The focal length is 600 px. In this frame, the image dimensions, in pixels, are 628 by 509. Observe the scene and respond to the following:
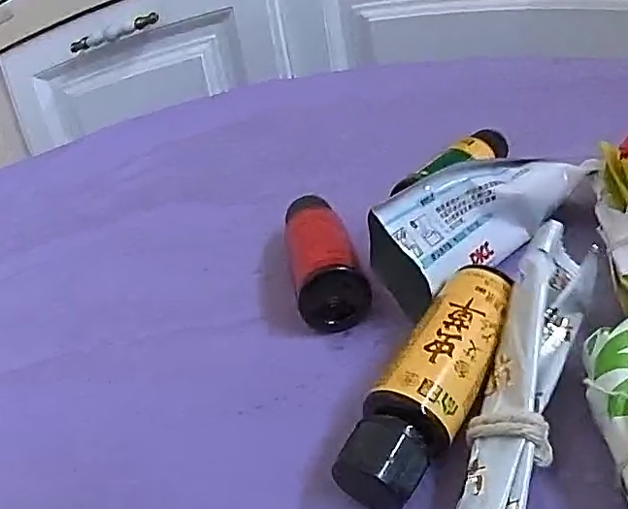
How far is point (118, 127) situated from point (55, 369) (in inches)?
11.72

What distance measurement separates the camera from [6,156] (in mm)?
769

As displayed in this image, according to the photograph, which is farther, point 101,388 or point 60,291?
point 60,291

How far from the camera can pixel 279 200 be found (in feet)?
0.930

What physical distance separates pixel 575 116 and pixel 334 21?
1.402ft

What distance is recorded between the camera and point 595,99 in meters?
0.330

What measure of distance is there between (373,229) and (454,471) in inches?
2.97

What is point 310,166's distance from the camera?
310mm

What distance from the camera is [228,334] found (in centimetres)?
20.2

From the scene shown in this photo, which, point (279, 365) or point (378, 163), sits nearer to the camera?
point (279, 365)

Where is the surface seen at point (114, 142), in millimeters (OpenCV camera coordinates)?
(-157, -92, 441)

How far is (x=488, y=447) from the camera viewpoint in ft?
0.392

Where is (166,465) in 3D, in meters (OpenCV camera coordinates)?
(-0.044, 0.057, 0.158)

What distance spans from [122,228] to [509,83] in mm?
250

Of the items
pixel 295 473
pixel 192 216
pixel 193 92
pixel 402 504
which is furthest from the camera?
pixel 193 92

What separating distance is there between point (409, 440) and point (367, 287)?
65mm

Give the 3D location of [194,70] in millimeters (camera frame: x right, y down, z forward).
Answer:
(-154, -229, 702)

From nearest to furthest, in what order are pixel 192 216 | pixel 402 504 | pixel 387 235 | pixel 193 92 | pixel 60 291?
pixel 402 504 < pixel 387 235 < pixel 60 291 < pixel 192 216 < pixel 193 92

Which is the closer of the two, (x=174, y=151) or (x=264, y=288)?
(x=264, y=288)

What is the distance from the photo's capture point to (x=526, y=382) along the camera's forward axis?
12.7cm

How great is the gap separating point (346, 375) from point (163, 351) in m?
0.071

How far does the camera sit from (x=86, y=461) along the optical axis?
6.62 inches

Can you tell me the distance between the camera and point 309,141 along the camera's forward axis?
13.40 inches
